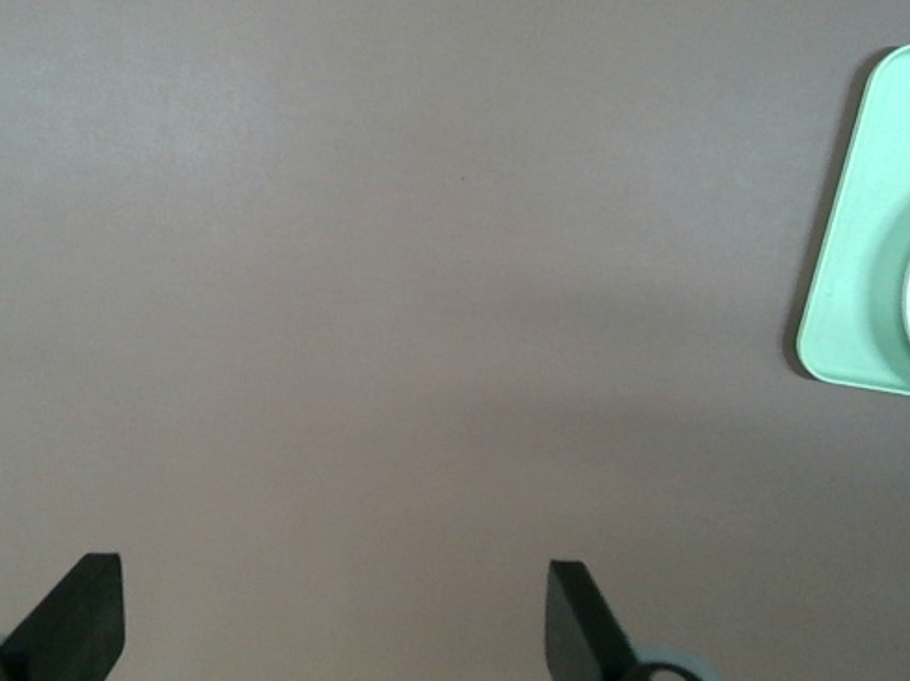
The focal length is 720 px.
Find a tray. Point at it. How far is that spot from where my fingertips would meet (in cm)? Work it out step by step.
Where the fingertips would meet: pixel (335, 600), depth ≈ 16.4 cm
Tray: pixel (905, 171), depth ≈ 56.3 cm
Forward = object depth − fingertip depth = 56.3 − 16.4 = 39.9 cm
Right of the fingertips ≈ 42.4 cm
Down from the fingertips ≈ -18.7 cm
Total distance = √(forward² + right² + down²) = √(39.9² + 42.4² + (-18.7)²) = 61.2 cm
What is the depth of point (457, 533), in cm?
61.4
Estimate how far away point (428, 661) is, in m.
0.634
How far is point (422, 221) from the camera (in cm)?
57.0
